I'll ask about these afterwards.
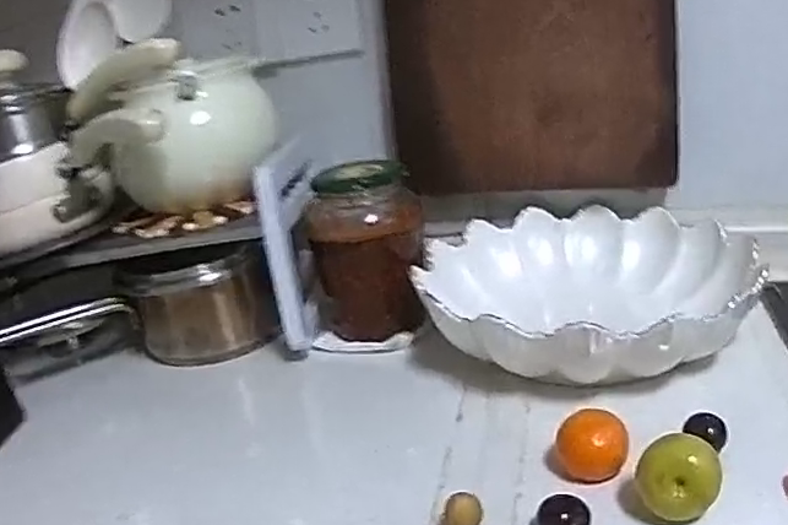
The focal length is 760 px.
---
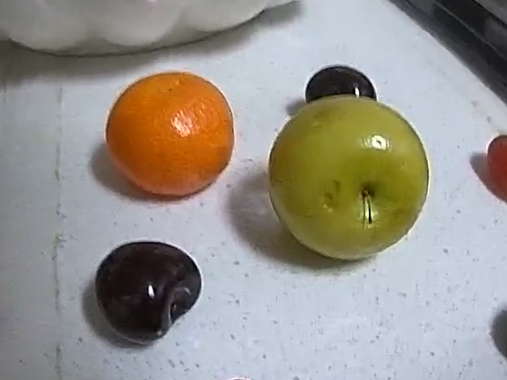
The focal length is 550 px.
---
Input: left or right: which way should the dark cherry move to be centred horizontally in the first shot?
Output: left
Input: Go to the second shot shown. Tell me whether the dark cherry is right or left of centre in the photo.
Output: left
